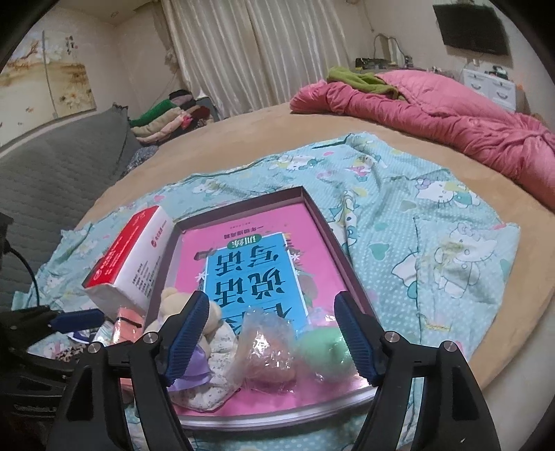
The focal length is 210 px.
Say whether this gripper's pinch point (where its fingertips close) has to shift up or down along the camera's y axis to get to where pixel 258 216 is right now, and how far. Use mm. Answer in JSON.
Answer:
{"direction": "up", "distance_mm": 70}

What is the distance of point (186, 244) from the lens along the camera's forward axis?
12.71 inches

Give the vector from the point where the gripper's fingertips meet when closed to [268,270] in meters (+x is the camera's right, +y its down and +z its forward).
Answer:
(-0.007, 0.002, 0.120)

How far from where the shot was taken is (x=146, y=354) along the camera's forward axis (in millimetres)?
61

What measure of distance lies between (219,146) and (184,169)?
0.206 m

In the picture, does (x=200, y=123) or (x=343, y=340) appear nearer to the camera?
(x=343, y=340)

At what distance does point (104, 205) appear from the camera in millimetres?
703

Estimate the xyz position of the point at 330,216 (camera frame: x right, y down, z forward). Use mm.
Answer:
(82, -30, 301)

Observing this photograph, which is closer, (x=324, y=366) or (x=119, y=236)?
(x=324, y=366)

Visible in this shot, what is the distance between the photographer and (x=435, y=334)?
13.8cm

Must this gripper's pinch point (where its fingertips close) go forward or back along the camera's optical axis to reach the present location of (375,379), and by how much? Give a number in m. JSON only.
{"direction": "back", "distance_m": 0.071}

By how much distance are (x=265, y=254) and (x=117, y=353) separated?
8.62 inches

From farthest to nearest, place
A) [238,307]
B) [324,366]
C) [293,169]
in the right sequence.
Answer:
[293,169], [238,307], [324,366]

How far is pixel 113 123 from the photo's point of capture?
1.149m

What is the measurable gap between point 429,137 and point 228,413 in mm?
709

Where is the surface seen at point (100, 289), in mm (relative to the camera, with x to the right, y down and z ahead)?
(-199, 60, 182)

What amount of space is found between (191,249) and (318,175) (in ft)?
0.899

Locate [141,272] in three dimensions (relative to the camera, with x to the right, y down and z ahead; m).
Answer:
(-0.163, 0.042, 0.225)

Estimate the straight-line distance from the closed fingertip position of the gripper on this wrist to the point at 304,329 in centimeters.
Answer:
7.8

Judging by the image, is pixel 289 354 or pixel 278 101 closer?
pixel 289 354

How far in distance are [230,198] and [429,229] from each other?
36.4 cm

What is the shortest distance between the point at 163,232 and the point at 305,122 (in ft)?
2.427

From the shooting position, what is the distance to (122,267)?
20.1 centimetres

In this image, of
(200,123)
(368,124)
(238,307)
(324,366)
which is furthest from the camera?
(200,123)

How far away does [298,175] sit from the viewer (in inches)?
16.93

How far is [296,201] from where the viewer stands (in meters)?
0.337

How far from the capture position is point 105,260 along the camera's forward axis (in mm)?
221
